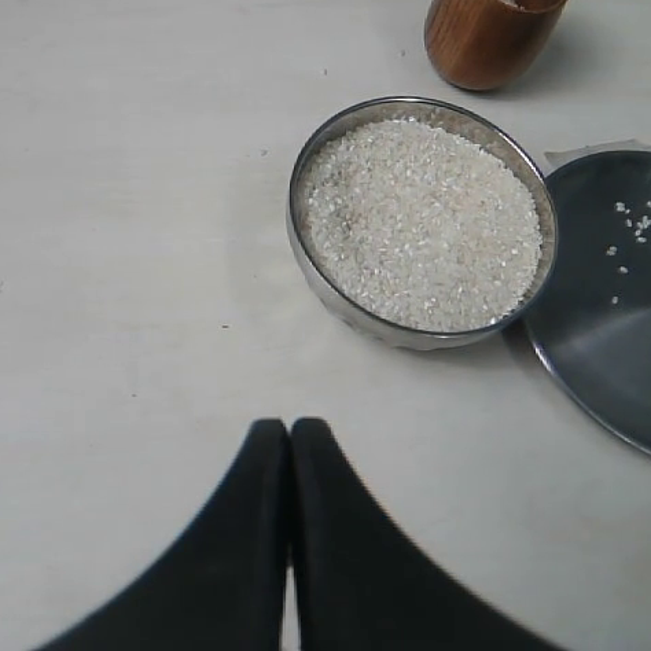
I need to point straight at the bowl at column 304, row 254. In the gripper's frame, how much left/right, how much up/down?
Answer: right 0.9 centimeters; down 2.3 centimeters
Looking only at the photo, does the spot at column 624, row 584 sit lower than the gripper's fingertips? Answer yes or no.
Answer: yes
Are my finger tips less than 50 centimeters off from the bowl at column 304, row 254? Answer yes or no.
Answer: yes
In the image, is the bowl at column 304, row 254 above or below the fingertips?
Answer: above
